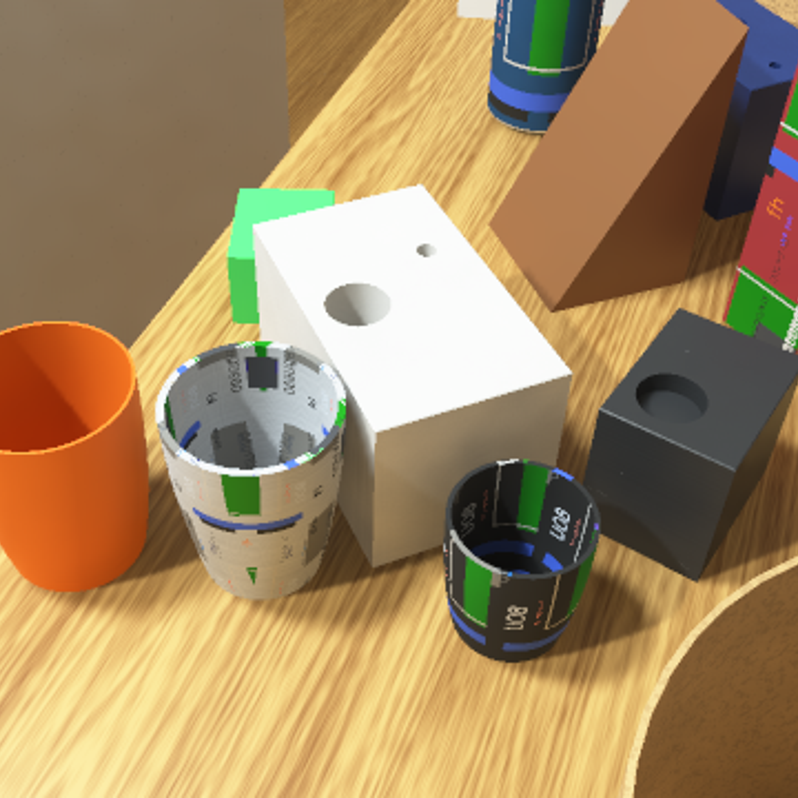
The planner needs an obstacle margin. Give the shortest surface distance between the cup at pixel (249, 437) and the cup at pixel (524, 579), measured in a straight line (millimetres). 36
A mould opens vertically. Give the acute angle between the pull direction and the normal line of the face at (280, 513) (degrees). 85
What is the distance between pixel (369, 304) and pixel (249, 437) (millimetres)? 65
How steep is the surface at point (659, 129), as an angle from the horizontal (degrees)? 62
